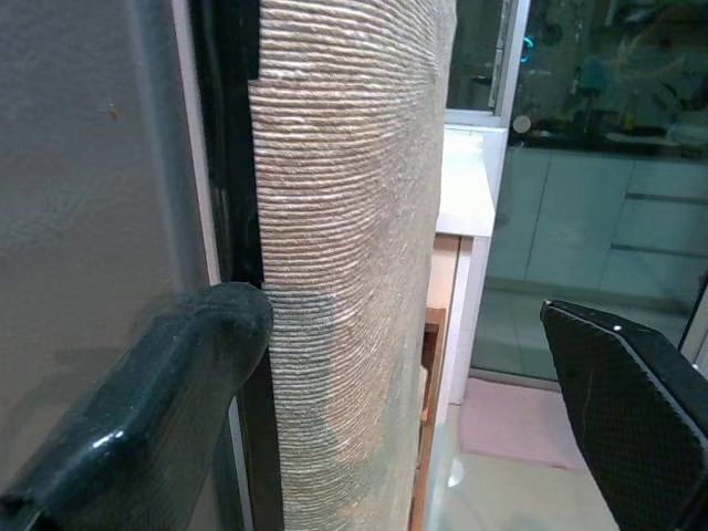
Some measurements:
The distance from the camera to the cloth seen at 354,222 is 10.3 cm.
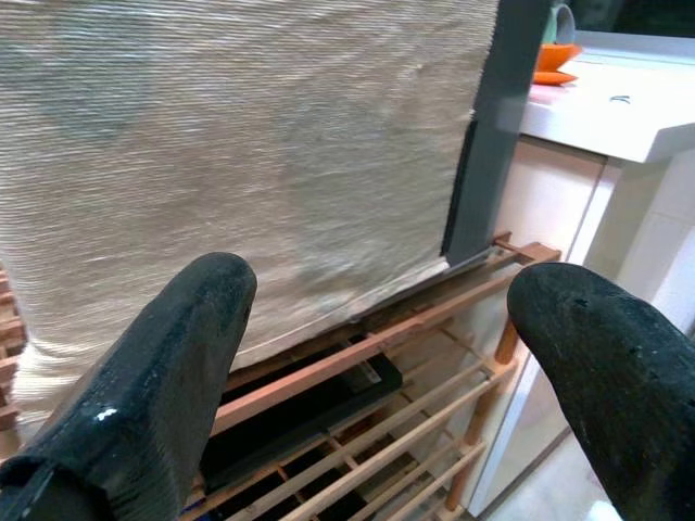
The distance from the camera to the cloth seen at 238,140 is 21.7 cm.
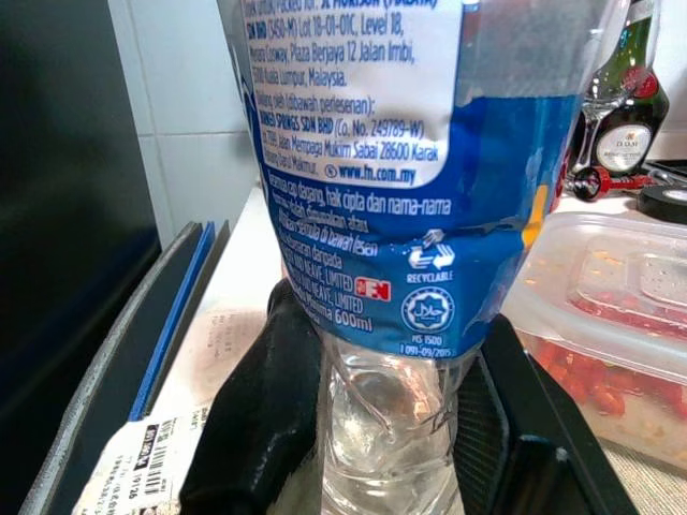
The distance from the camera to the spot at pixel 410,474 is 8.8 cm.
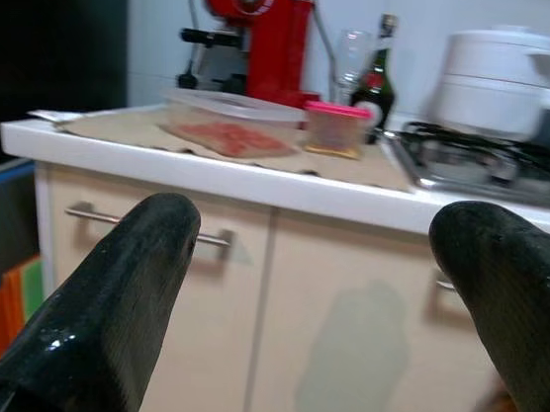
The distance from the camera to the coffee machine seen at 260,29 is 72.3 cm.
